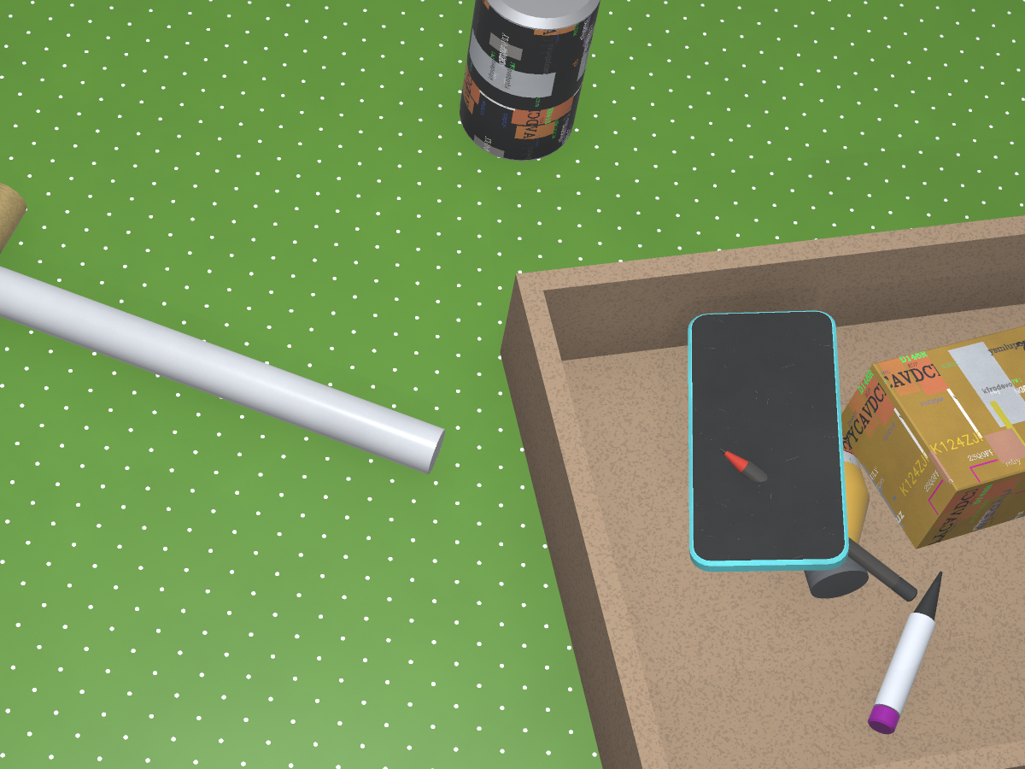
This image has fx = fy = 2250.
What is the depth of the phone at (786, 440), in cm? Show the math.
Actual span ≈ 7.5 cm
Edges: (688, 442), (841, 440)
Span in the image = √((841 - 688)² + (442 - 440)²) = 153 px
Distance from the camera = focal length · actual span / span in the image = 2250 · 7.5 / 153 = 110.3 cm
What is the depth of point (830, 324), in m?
1.154
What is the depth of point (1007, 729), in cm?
112.3
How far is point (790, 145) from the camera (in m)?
1.307
